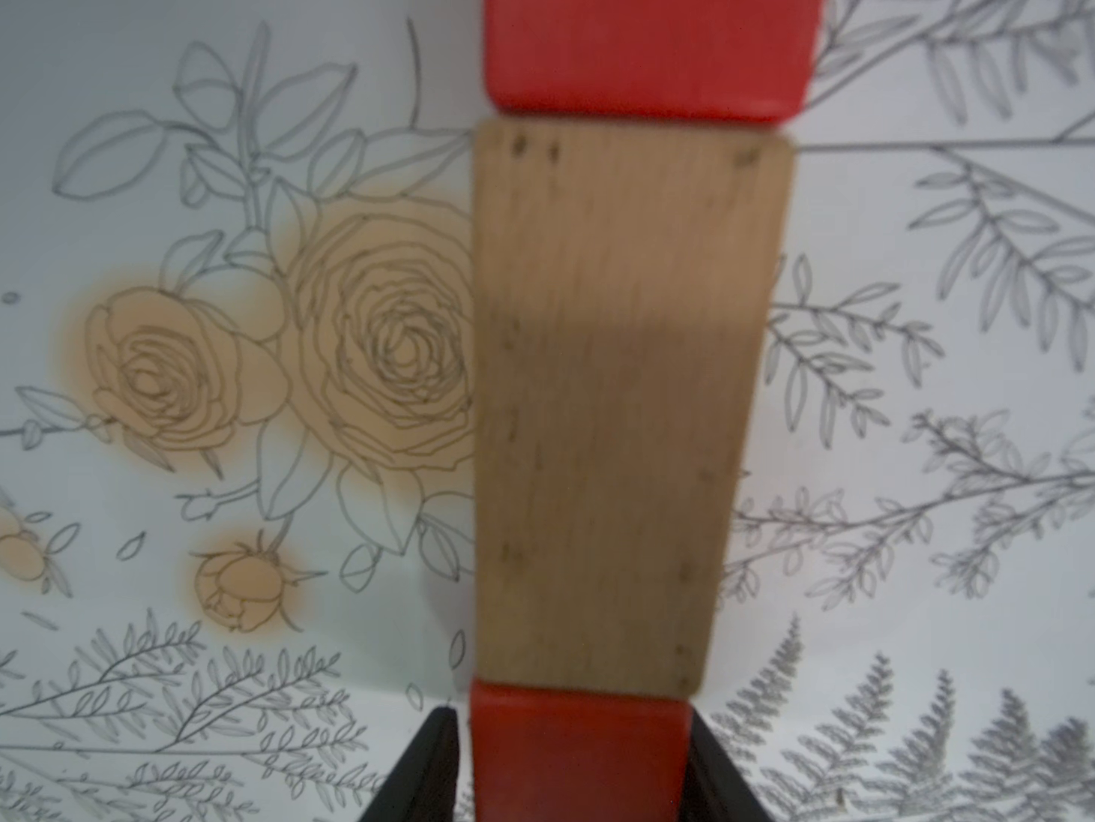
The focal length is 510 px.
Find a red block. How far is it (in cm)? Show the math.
Pixel: (579, 759)
Endpoints: (474, 787), (677, 807)
Span in pixels = sqrt((677 - 474)^2 + (807 - 787)^2) = 204 px
Real span: about 2.8 cm
Distance = focal length * real span / span in pixels = 510 * 2.8 / 204 = 7.0 cm
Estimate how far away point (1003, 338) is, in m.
0.075
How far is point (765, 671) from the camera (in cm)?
9.7
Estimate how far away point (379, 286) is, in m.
0.078
